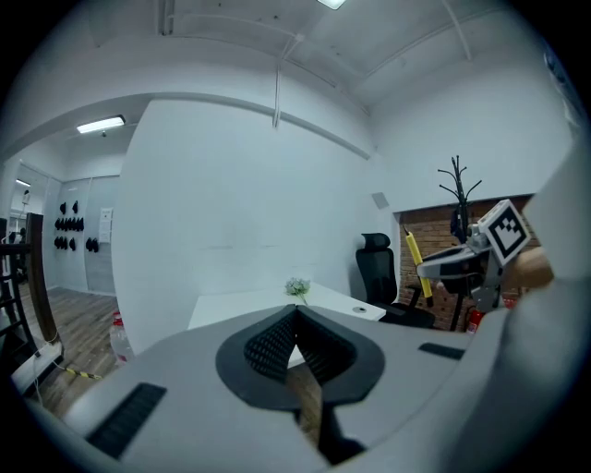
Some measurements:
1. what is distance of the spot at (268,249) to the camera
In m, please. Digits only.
0.932
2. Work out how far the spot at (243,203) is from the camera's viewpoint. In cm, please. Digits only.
86.3
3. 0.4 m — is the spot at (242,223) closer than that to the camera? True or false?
false
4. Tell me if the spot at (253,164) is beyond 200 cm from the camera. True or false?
false
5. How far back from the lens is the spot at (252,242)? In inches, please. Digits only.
34.8
